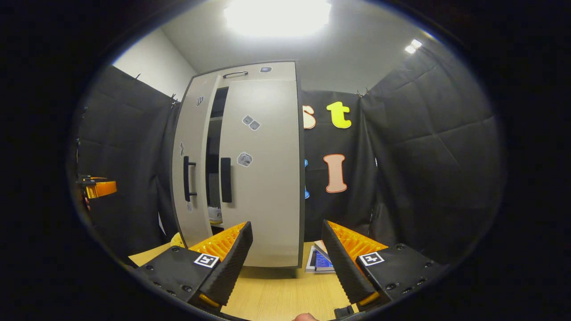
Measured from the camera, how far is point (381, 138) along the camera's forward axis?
826 millimetres

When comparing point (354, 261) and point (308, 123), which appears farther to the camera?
point (308, 123)

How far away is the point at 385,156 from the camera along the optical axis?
796 mm

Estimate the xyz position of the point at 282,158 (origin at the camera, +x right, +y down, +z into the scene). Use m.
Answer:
(-0.011, -0.018, 0.425)

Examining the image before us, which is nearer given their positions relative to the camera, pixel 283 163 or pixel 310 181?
pixel 283 163

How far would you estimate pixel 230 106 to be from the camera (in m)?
0.422

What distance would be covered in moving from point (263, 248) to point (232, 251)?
1.328 ft

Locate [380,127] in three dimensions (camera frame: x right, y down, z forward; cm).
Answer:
(67.1, -29.6, 82.4)

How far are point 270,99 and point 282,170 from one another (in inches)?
10.83

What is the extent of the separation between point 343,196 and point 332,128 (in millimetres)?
597

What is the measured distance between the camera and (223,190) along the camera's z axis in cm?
37.2

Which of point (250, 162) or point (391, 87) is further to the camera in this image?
point (391, 87)

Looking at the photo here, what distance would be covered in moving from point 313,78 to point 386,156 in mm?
1017

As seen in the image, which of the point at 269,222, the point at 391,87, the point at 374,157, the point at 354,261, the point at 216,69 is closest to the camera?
the point at 354,261

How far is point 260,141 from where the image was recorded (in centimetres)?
42.1

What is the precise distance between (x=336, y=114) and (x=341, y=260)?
117.4cm

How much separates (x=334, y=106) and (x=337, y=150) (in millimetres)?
441

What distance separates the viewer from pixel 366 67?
892mm

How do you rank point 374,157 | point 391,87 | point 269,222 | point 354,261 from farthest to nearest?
point 374,157, point 391,87, point 269,222, point 354,261

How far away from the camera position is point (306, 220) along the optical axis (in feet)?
3.067

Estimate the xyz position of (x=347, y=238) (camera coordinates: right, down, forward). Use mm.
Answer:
(54, 74, 100)

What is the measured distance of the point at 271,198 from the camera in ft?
1.353

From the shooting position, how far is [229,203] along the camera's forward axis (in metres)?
0.396
